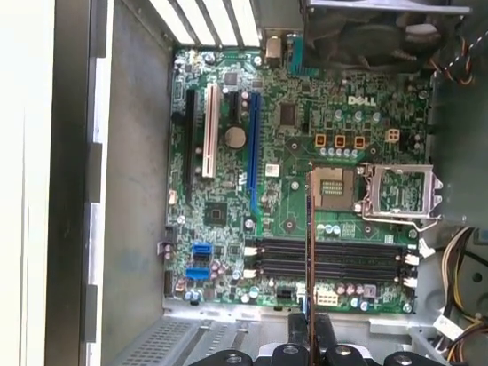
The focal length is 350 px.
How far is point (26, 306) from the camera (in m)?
0.167
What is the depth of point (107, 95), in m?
0.187
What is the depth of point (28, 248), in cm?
16.6
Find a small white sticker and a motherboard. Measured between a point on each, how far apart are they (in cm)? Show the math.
Small white sticker: pixel (444, 324), depth ~ 31.5 cm
Motherboard: pixel (261, 120), depth ~ 33.5 cm
Difference across the image ~ 25.2 cm
Depth difference = 33.5 - 31.5 = 2.0 cm
Total distance = sqrt(difference across the image**2 + depth difference**2) = sqrt(25.2**2 + 2.0**2) = 25.3 cm
